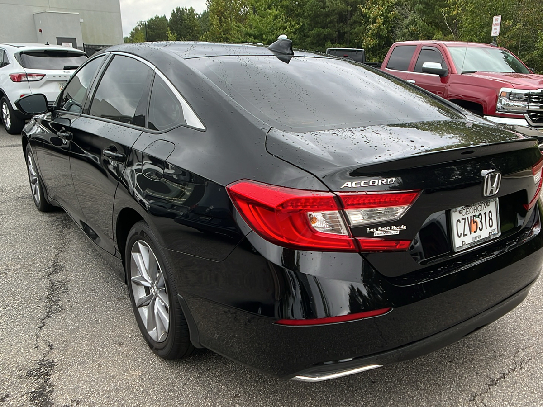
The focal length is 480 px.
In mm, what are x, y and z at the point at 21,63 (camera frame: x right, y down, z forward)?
(-4776, -2680, 9147)

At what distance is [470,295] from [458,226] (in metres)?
0.30

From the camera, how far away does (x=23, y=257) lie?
3.85 meters

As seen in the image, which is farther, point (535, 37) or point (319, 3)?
point (319, 3)

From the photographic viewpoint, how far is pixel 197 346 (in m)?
2.16

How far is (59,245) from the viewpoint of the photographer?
13.4 feet

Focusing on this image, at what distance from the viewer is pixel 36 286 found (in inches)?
132

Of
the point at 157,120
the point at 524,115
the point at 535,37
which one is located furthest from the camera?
the point at 535,37

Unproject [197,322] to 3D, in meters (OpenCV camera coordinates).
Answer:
(-0.32, 0.52, 2.08)

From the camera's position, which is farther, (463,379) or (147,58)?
(147,58)

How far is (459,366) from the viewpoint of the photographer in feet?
7.93

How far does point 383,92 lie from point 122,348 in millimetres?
2043

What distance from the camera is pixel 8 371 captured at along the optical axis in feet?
7.98

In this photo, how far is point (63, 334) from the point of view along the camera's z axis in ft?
9.05

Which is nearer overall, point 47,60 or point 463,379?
point 463,379

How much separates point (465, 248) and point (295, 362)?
836mm

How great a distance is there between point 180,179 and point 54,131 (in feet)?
6.92

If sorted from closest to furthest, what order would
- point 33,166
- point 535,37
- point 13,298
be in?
point 13,298 → point 33,166 → point 535,37

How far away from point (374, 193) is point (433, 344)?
0.71 metres

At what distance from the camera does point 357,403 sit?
7.11ft

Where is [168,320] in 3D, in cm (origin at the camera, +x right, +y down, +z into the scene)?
(-51, 58, 235)

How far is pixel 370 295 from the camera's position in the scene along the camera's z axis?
5.59 ft

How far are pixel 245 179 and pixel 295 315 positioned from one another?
1.76 ft
